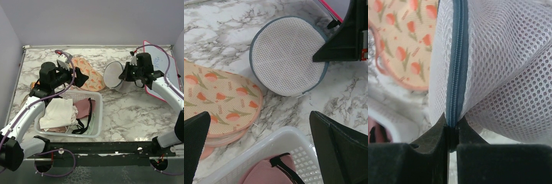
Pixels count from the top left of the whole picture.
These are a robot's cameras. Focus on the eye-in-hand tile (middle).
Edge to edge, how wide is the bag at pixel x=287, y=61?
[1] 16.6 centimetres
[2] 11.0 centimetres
1
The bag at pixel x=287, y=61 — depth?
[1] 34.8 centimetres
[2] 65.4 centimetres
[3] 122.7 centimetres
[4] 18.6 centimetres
1
